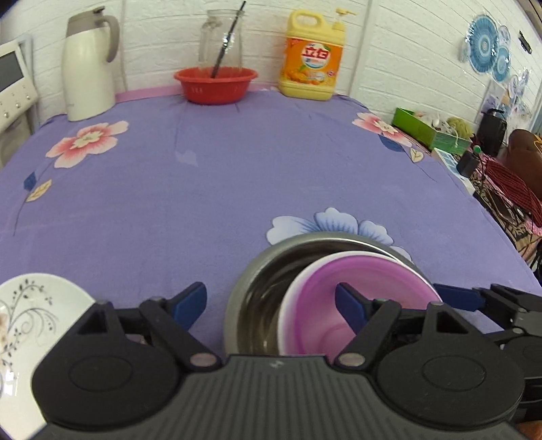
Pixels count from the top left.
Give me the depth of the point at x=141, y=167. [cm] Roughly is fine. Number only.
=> 28
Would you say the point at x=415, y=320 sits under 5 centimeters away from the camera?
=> no
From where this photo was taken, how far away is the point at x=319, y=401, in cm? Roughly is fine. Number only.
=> 5
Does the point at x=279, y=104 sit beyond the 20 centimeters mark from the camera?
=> yes
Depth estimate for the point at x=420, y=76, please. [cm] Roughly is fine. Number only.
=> 72
